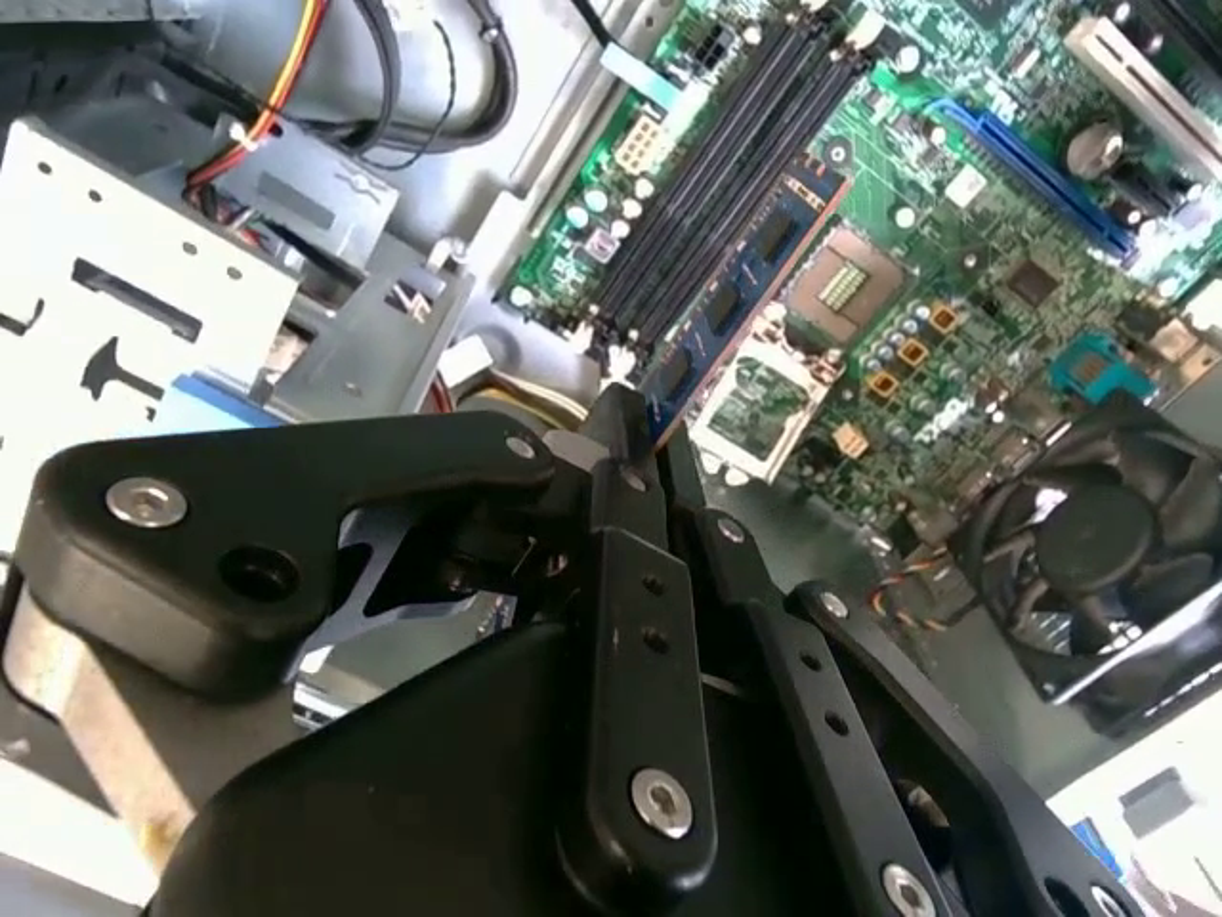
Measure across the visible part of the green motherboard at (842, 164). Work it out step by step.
Real size ≈ 24.2 cm
Opposite edges: (659, 48), (1157, 365)
Apparent size = √((1157 − 659)² + (365 − 48)²) = 590 px
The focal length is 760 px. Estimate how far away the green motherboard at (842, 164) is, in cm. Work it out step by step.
Depth = focal length × real size ÷ apparent size = 760 × 24.2 ÷ 590 = 31.2 cm
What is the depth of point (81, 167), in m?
0.157
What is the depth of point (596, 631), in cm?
7.9
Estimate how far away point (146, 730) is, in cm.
6.2
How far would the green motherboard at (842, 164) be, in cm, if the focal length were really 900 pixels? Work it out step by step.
Depth = focal length × real size ÷ apparent size = 900 × 24.2 ÷ 590 = 36.9 cm
